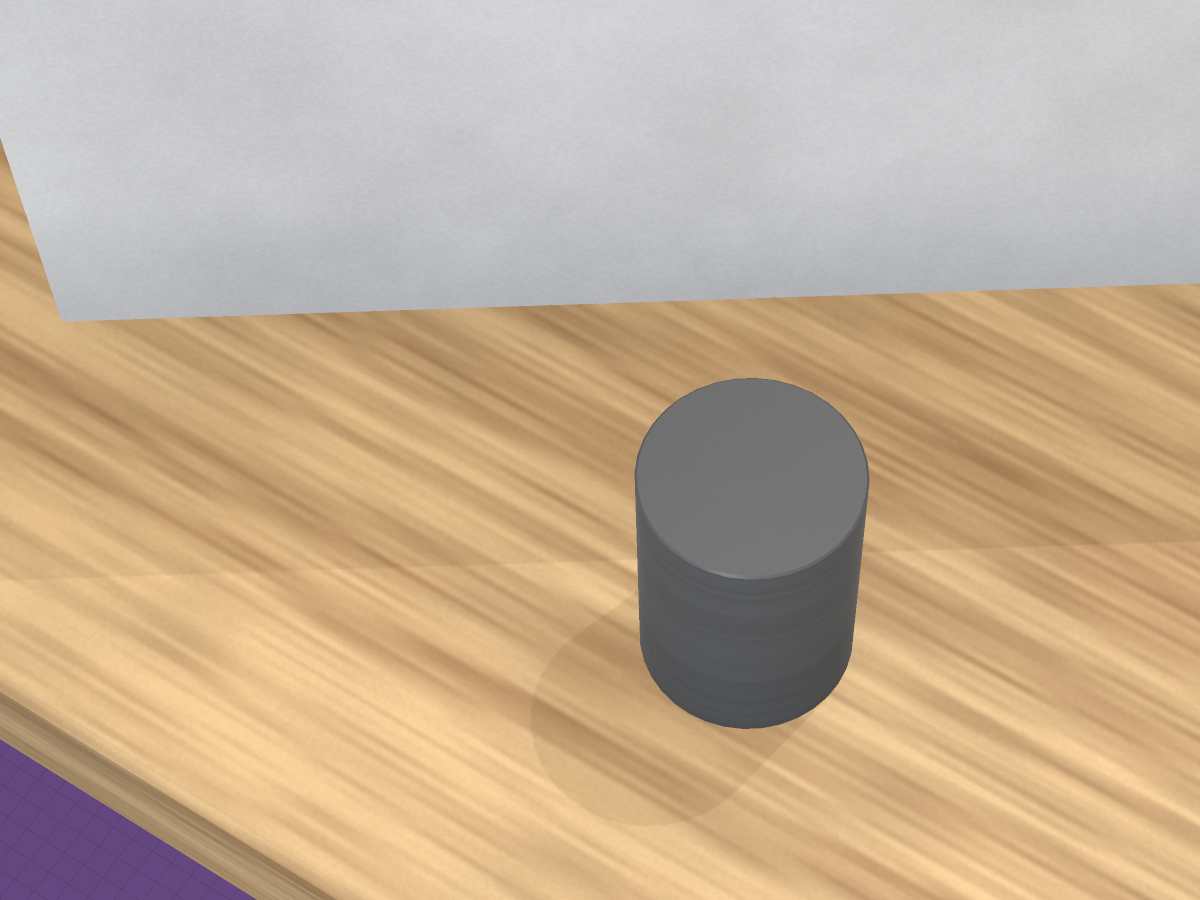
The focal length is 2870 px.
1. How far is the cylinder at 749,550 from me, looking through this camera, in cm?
The cylinder at 749,550 has a depth from the camera of 42.8 cm.
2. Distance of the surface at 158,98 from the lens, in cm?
The distance from the camera to the surface at 158,98 comes out to 46.1 cm.
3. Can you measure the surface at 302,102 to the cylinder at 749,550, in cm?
The vector from the surface at 302,102 to the cylinder at 749,550 has a length of 10.6 cm.
